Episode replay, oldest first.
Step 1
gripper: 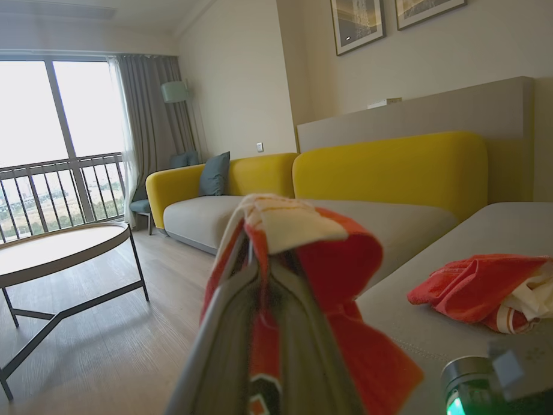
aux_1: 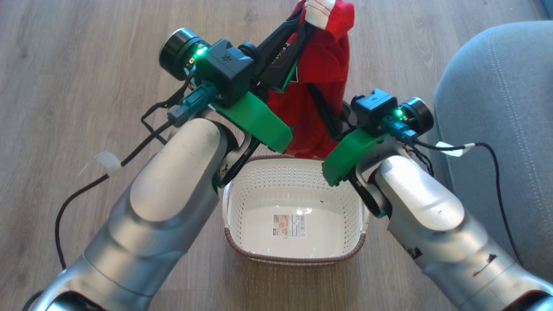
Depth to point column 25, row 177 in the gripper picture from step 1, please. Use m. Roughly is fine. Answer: The distance from the camera to point column 25, row 177 in the gripper picture from step 1 is 2.6 meters.
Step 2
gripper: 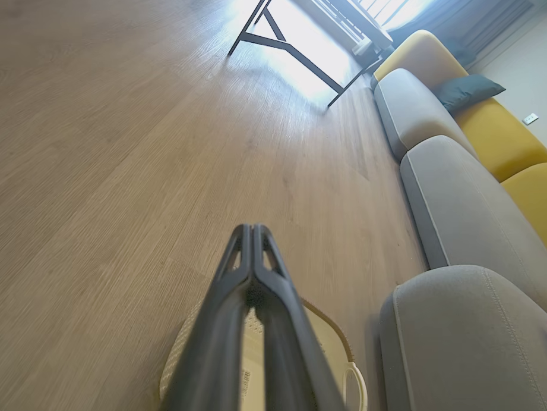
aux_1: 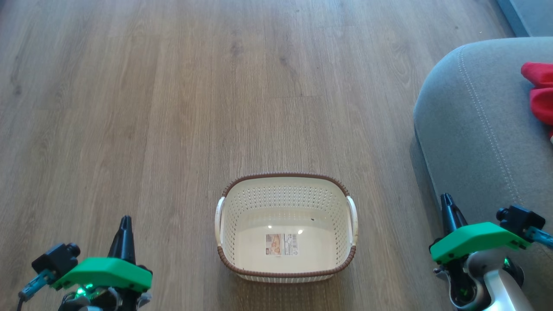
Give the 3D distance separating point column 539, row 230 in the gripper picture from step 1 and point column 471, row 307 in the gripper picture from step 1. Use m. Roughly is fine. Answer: The 3D distance between point column 539, row 230 in the gripper picture from step 1 and point column 471, row 307 in the gripper picture from step 1 comes to 0.5 meters.
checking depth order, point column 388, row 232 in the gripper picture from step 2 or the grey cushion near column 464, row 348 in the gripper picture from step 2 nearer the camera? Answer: Out of point column 388, row 232 in the gripper picture from step 2 and the grey cushion near column 464, row 348 in the gripper picture from step 2, closest to the camera is the grey cushion near column 464, row 348 in the gripper picture from step 2.
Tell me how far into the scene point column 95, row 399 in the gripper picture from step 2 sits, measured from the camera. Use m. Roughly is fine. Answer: From where the picture was taken, point column 95, row 399 in the gripper picture from step 2 is about 0.4 meters away.
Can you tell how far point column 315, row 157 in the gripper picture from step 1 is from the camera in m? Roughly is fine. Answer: The scene depth at point column 315, row 157 in the gripper picture from step 1 is 1.9 meters.
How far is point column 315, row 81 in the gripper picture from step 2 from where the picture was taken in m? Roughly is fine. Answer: The image puts point column 315, row 81 in the gripper picture from step 2 at a depth of 1.8 meters.
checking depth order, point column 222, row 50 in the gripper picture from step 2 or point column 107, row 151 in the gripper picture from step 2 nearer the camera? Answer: Of point column 222, row 50 in the gripper picture from step 2 and point column 107, row 151 in the gripper picture from step 2, the lower depth value goes to point column 107, row 151 in the gripper picture from step 2.
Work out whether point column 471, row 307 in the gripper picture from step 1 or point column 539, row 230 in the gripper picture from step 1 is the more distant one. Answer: Between point column 471, row 307 in the gripper picture from step 1 and point column 539, row 230 in the gripper picture from step 1, the greater distance from the camera belongs to point column 539, row 230 in the gripper picture from step 1.
